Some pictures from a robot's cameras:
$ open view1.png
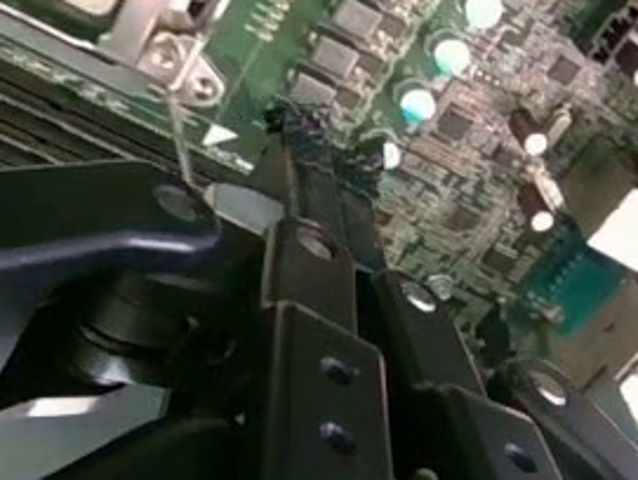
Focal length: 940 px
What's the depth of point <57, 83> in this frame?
approx. 22 cm
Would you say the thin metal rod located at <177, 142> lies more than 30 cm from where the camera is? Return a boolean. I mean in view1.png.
false
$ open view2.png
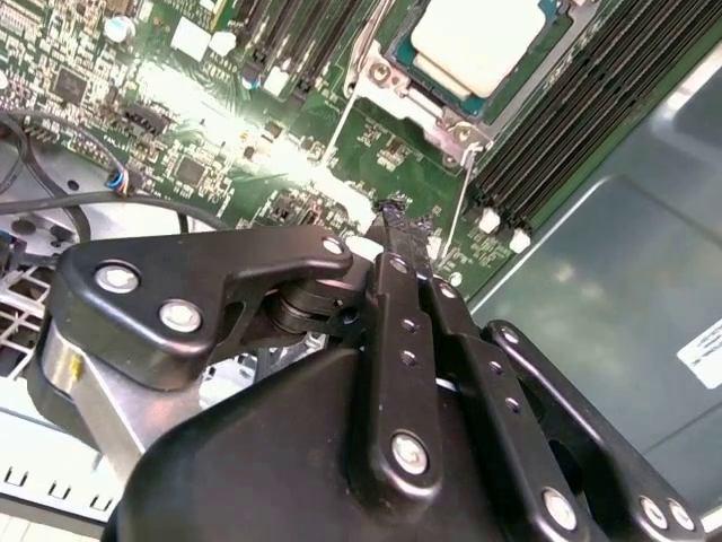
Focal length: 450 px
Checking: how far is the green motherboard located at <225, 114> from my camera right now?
approx. 20 cm
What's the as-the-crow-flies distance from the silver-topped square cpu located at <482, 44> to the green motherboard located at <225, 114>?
approx. 11 cm
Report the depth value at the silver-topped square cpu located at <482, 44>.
approx. 18 cm
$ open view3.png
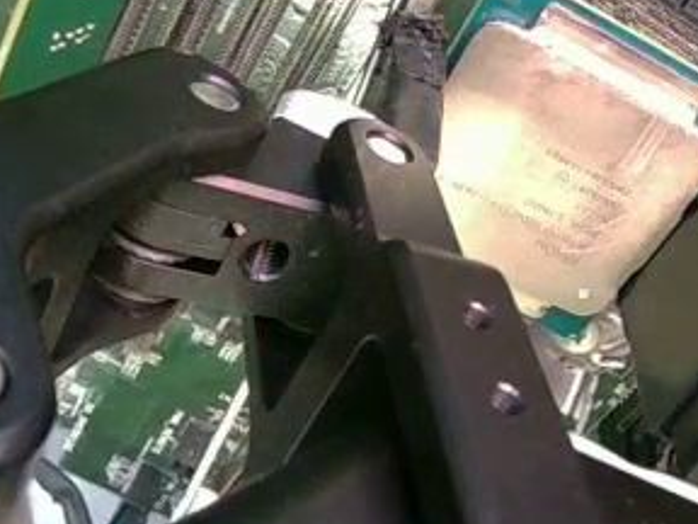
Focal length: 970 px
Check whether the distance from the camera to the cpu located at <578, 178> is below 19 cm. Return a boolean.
true
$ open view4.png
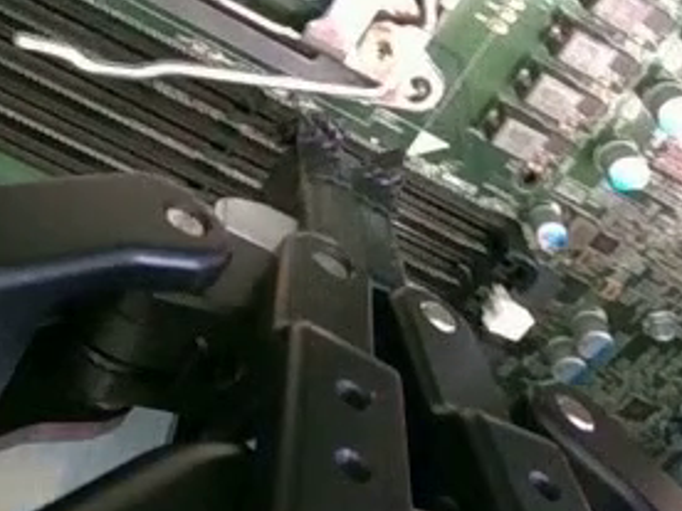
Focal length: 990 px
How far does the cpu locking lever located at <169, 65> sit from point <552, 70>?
approx. 7 cm
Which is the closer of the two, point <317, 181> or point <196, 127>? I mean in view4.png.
point <317, 181>
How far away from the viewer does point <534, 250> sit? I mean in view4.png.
approx. 21 cm
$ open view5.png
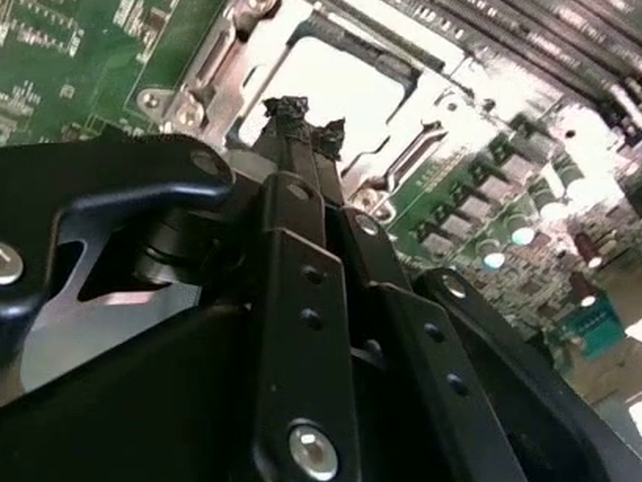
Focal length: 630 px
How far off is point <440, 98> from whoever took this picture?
approx. 20 cm
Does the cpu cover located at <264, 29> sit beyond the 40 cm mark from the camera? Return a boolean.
false
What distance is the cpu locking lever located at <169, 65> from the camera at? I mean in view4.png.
approx. 19 cm
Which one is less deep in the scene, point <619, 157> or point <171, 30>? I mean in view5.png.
point <171, 30>
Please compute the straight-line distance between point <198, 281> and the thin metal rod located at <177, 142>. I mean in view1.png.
approx. 10 cm
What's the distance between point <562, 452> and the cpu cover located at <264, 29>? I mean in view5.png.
approx. 13 cm
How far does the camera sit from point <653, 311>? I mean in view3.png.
approx. 14 cm
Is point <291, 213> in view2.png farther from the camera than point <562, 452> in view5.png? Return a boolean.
true
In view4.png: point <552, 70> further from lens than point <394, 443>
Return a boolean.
true
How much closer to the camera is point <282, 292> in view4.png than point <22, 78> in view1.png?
11 cm
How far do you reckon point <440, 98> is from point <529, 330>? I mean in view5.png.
approx. 13 cm
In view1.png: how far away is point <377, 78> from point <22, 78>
approx. 8 cm
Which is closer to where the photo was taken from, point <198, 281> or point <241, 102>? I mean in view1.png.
point <198, 281>
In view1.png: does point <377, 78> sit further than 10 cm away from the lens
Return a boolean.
true
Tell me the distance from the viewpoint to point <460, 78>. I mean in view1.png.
approx. 22 cm
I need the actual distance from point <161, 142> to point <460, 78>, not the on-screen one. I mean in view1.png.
approx. 7 cm
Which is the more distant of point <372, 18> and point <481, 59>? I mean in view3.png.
point <372, 18>
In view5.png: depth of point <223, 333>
approx. 8 cm
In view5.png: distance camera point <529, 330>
approx. 28 cm
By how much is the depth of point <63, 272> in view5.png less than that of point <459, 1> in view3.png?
6 cm
